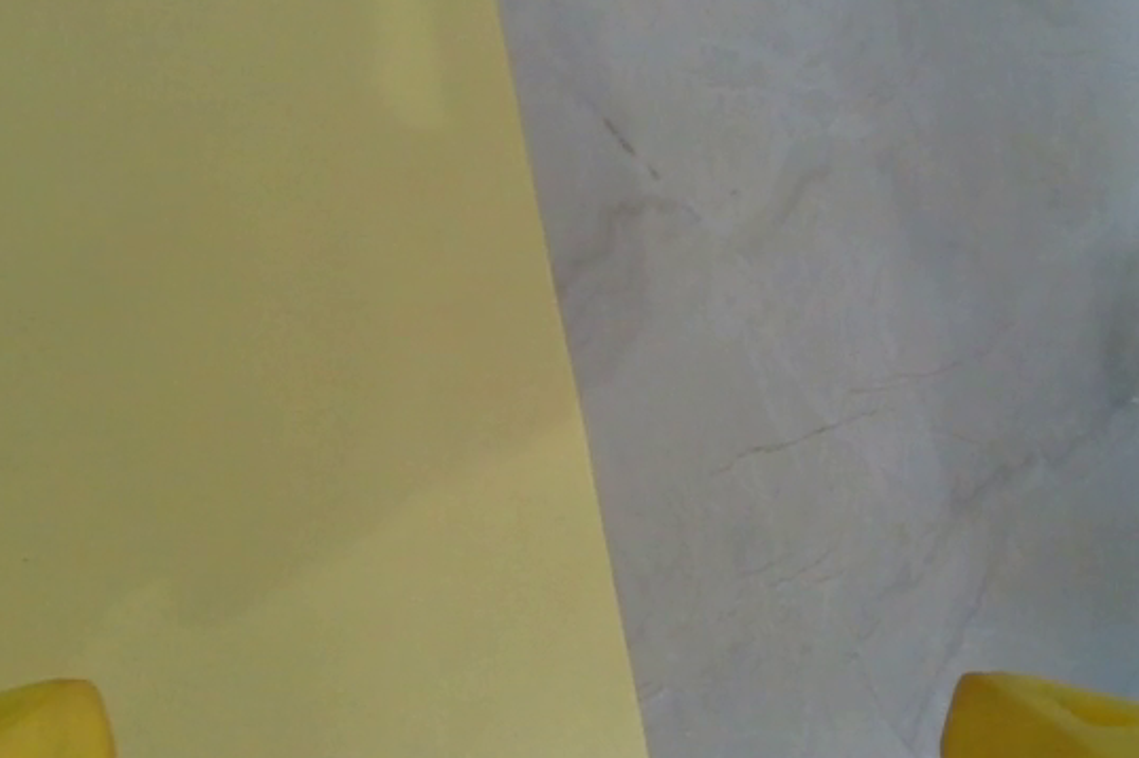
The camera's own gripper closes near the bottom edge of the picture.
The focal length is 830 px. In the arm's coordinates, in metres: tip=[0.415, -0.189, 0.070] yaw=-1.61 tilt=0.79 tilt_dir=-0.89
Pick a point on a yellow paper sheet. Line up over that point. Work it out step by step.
Yellow paper sheet: pixel (221, 445)
Where the gripper would land: (340, 640)
Gap right in the image: about -0.019 m
Gap up in the image: about 0.031 m
Image right, in the arm's axes = (cos(yaw), sin(yaw)) = (cos(-1.61), sin(-1.61)) = (-0.039, -0.999)
Image up, in the arm's axes = (-sin(yaw), cos(yaw)) = (0.999, -0.039)
Move = gap right * image right + gap up * image up = -0.019 * (-0.039, -0.999) + 0.031 * (0.999, -0.039) = (0.032, 0.018) m
Target = tip + move = (0.415, -0.189) + (0.032, 0.018) = (0.447, -0.171) m
Distance to move = sqrt(0.032^2 + 0.018^2) = 0.037 m
Lined up before moving (within 0.02 m)? 0.037 >= 0.02, so no
